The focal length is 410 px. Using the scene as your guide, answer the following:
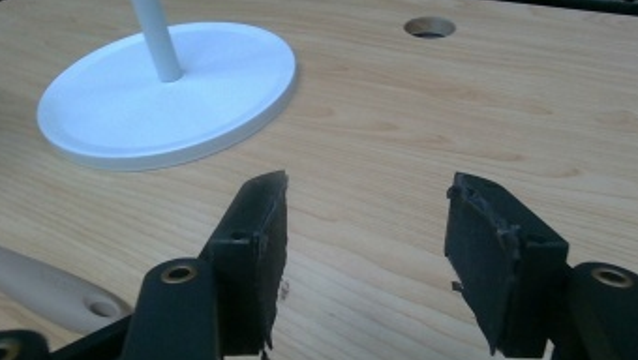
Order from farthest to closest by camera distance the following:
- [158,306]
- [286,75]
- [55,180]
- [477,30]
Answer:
[477,30], [286,75], [55,180], [158,306]

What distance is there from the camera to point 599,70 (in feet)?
1.060

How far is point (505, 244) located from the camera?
2.94 inches

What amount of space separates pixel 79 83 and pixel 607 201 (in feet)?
1.315

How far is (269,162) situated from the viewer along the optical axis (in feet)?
0.902

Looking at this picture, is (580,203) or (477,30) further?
(477,30)

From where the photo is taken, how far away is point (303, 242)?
224 mm

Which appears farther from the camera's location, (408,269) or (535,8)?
(535,8)

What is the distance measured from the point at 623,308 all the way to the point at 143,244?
0.227 meters

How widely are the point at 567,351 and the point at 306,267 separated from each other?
0.154 m

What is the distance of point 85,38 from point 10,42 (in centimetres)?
8.6

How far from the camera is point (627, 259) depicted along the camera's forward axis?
7.89 inches

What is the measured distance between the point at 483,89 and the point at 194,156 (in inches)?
8.78

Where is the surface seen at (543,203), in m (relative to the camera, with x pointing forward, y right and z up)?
(0.231, 0.129, -0.014)

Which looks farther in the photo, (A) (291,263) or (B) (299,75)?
(B) (299,75)

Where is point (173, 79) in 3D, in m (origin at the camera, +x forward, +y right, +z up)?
(0.342, -0.120, 0.083)

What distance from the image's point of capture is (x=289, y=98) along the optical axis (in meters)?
0.325

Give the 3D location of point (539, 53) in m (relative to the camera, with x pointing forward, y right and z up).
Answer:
(0.349, 0.191, 0.110)

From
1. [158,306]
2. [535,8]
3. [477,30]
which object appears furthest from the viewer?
[535,8]

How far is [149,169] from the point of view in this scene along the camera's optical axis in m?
0.279

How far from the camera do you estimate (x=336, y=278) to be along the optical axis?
0.206 m

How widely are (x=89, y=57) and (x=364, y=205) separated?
30.9 cm

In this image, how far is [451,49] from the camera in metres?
0.365
